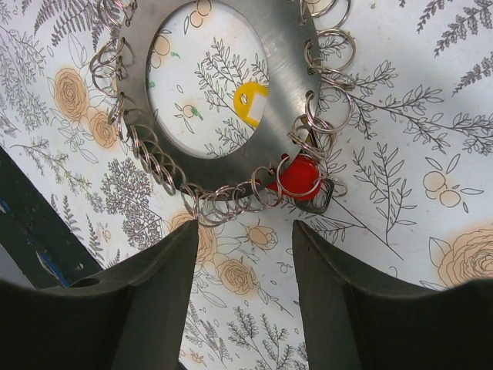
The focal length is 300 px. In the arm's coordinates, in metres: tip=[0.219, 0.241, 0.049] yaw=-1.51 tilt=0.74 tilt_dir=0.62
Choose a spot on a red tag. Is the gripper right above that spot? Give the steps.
Red tag: pixel (298, 179)
Going straight down, the gripper lands at: (272, 206)
Gap right in the picture ≈ 0.017 m
Gap up in the picture ≈ 0.019 m
Picture right, in the arm's axes = (cos(yaw), sin(yaw)) = (cos(-1.51), sin(-1.51)) = (0.061, -0.998)
Picture up, in the arm's axes = (-sin(yaw), cos(yaw)) = (0.998, 0.061)
Move = gap right × picture right + gap up × picture up = 0.017 × (0.061, -0.998) + 0.019 × (0.998, 0.061) = (0.020, -0.016) m
Goal = tip + move = (0.219, 0.241) + (0.020, -0.016) = (0.239, 0.225) m
Length of the move = √(0.020² + (-0.016)²) = 0.026 m
Lined up (within 0.02 m)? 0.026 ≥ 0.02, so no
